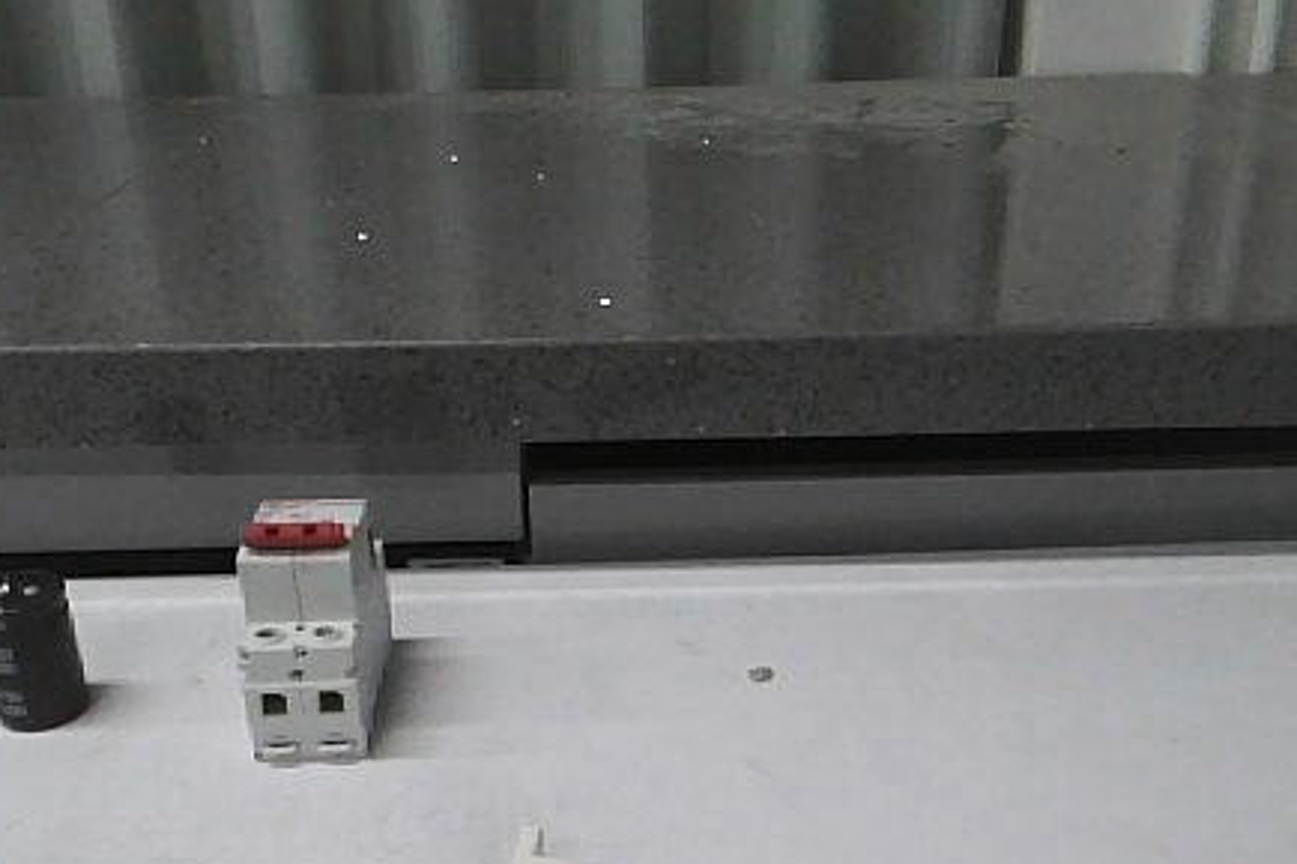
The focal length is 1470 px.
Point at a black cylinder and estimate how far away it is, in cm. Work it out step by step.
Pixel: (19, 611)
Endpoints: (9, 575), (52, 728)
Size in the image = sqrt((52 - 9)**2 + (728 - 575)**2) = 159 px
True size ~ 5.2 cm
Distance from the camera = focal length * true size / size in the image = 1470 * 5.2 / 159 = 48.1 cm
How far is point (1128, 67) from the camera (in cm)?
105.6
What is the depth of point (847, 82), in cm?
102.9
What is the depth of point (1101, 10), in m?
1.04
